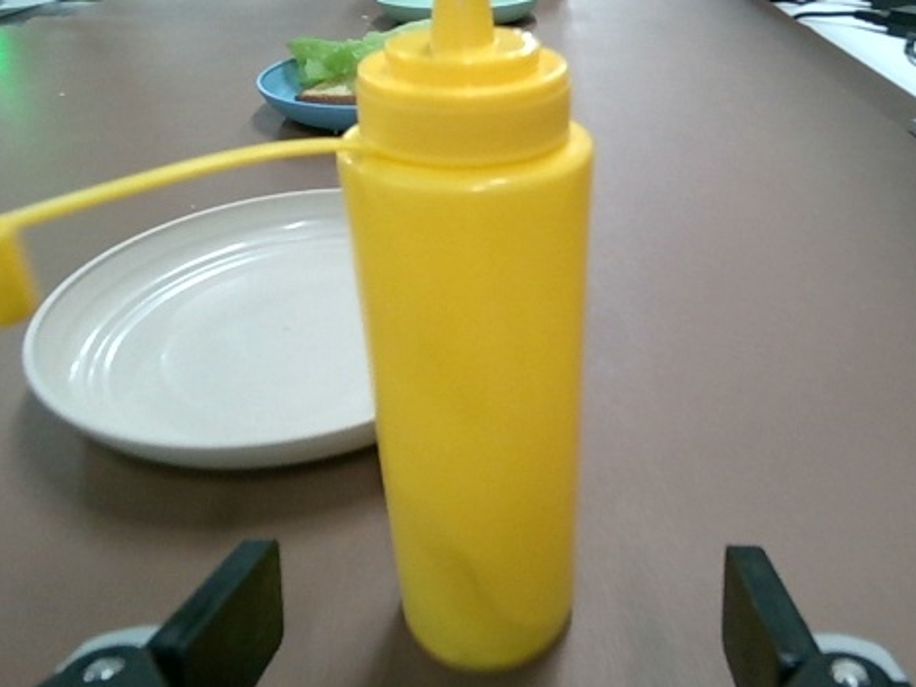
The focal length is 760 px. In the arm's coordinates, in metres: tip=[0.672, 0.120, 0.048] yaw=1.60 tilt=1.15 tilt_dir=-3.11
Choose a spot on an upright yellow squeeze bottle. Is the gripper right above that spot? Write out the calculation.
Upright yellow squeeze bottle: pixel (473, 381)
Going straight down, the gripper lands at: (509, 561)
Error right in the image ≈ -0.006 m
Error up in the image ≈ 0.004 m
Image right, in the arm's axes = (cos(yaw), sin(yaw)) = (cos(1.60), sin(1.60)) = (-0.029, 1.000)
Image up, in the arm's axes = (-sin(yaw), cos(yaw)) = (-1.000, -0.029)
Move = error right * image right + error up * image up = -0.006 * (-0.029, 1.000) + 0.004 * (-1.000, -0.029) = (-0.004, -0.006) m
New position = tip + move = (0.672, 0.120) + (-0.004, -0.006) = (0.668, 0.114) m
Length of the move = sqrt((-0.004)^2 + (-0.006)^2) = 0.007 m
Lined up (within 0.02 m)? 0.007 < 0.02, so yes
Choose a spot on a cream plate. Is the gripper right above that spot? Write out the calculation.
Cream plate: pixel (204, 334)
Going straight down, the gripper lands at: (509, 561)
Error right in the image ≈ -0.136 m
Error up in the image ≈ 0.150 m
Image right, in the arm's axes = (cos(yaw), sin(yaw)) = (cos(1.60), sin(1.60)) = (-0.029, 1.000)
Image up, in the arm's axes = (-sin(yaw), cos(yaw)) = (-1.000, -0.029)
Move = error right * image right + error up * image up = -0.136 * (-0.029, 1.000) + 0.150 * (-1.000, -0.029) = (-0.146, -0.140) m
New position = tip + move = (0.672, 0.120) + (-0.146, -0.140) = (0.526, -0.020) m
Length of the move = sqrt((-0.146)^2 + (-0.140)^2) = 0.202 m
Lined up (within 0.02 m)? 0.202 >= 0.02, so no
